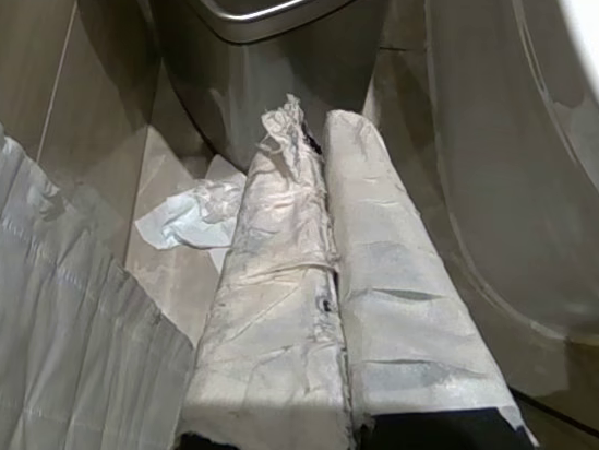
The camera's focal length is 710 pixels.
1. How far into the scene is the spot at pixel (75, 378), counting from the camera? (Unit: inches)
11.5 inches.
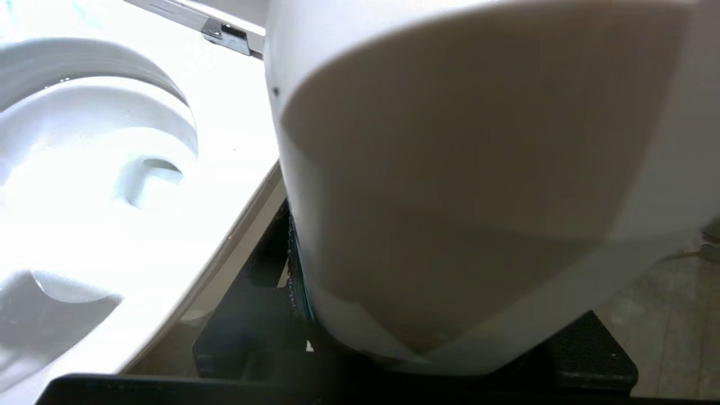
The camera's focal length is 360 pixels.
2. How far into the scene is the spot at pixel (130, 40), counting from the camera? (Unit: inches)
14.9 inches.
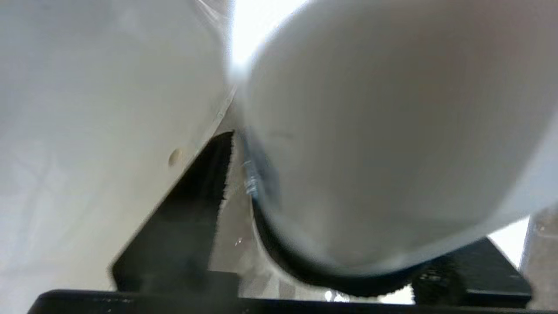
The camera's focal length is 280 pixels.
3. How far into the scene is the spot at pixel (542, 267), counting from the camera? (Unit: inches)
9.7 inches.
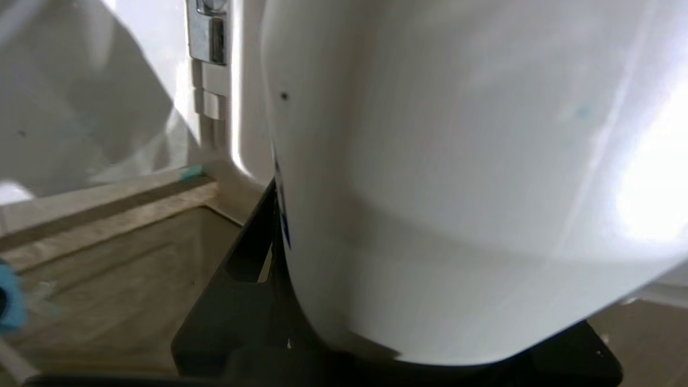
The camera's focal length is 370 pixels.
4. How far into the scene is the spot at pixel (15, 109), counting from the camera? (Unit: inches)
7.4 inches.
